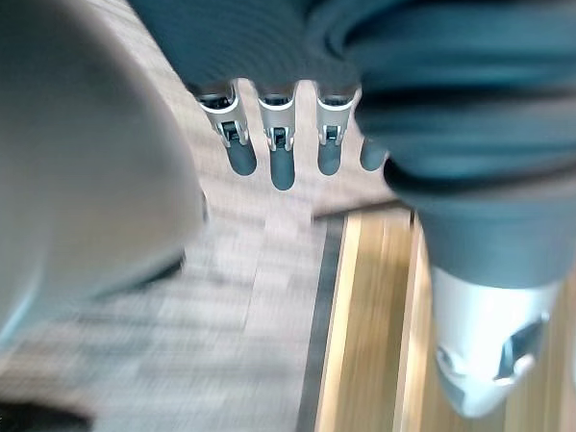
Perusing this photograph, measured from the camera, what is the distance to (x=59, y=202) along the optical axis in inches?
4.66

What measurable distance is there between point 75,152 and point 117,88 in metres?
0.038

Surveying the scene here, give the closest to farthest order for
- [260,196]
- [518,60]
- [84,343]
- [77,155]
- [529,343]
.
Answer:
[518,60]
[529,343]
[77,155]
[84,343]
[260,196]

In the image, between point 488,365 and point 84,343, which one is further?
point 84,343

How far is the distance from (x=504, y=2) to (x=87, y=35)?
0.511 feet

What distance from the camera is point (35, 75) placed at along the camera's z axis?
0.103 m

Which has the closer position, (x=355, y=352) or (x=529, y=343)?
(x=529, y=343)

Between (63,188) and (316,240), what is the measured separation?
0.510 m

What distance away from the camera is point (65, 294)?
146 mm

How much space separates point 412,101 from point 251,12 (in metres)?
0.036

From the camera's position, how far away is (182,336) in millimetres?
485

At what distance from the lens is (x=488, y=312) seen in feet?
0.194

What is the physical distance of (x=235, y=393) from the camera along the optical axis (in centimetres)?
51.3

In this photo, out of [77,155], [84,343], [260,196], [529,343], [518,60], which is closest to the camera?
[518,60]

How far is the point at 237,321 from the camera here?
52.2cm

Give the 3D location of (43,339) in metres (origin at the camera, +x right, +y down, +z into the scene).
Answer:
(-0.339, 0.171, 0.414)

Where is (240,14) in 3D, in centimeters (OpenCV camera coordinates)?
(-0.9, -4.0, 5.9)

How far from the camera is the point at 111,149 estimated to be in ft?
0.444

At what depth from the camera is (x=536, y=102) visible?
0.131 ft

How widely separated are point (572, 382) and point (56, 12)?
1.243 feet

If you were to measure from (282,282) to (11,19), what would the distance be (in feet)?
1.676

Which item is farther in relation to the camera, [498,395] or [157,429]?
[157,429]

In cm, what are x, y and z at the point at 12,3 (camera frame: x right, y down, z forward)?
(-8.9, -6.9, 9.6)
